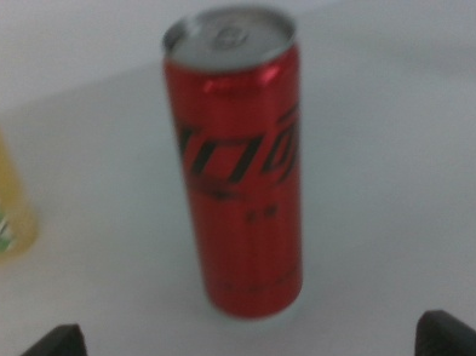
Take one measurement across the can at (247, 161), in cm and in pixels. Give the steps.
Real span ≈ 5.2 cm
Endpoints: (182, 165), (299, 159)
Span in the image = √((299 − 182)² + (165 − 159)²) = 117 px
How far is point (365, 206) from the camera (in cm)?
35.6
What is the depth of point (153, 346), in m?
0.287
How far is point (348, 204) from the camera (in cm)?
35.9
